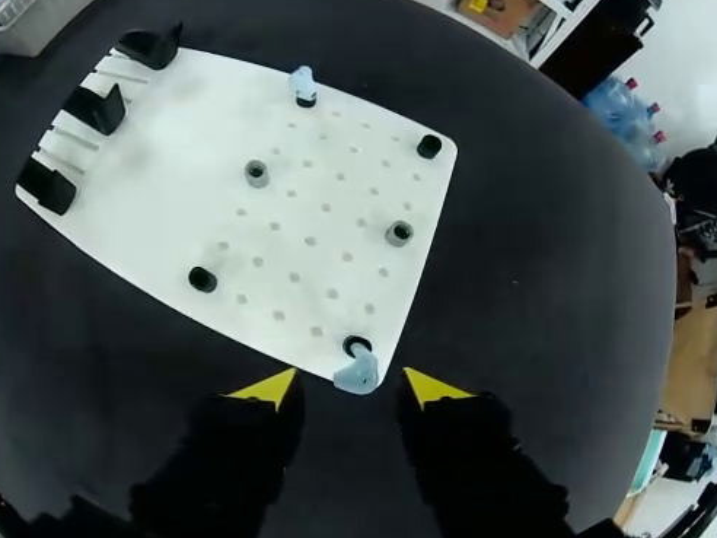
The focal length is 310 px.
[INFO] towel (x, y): not visible
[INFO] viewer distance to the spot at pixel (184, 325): 5.4 inches
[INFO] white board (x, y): (308, 213)
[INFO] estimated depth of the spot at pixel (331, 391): 5.8 inches
